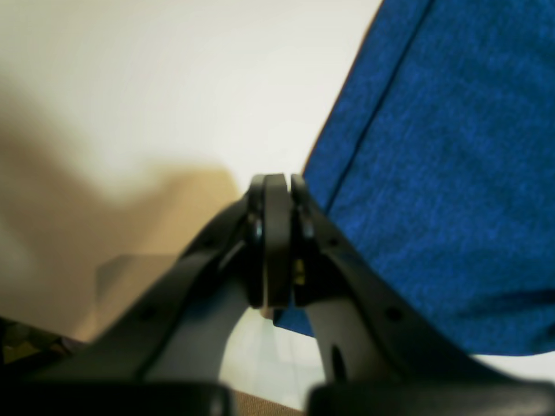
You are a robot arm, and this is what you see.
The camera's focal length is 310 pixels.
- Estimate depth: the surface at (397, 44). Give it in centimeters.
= 14.4
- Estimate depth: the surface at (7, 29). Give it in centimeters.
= 16.0
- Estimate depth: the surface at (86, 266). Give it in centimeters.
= 15.3
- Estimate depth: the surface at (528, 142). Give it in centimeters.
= 14.3
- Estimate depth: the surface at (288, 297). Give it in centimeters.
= 10.3
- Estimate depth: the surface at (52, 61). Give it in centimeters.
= 15.6
